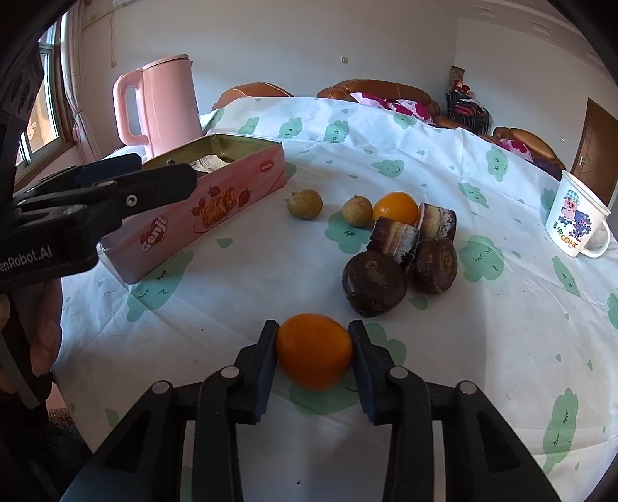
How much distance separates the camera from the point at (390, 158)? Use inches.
13
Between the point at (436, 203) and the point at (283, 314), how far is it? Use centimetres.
20
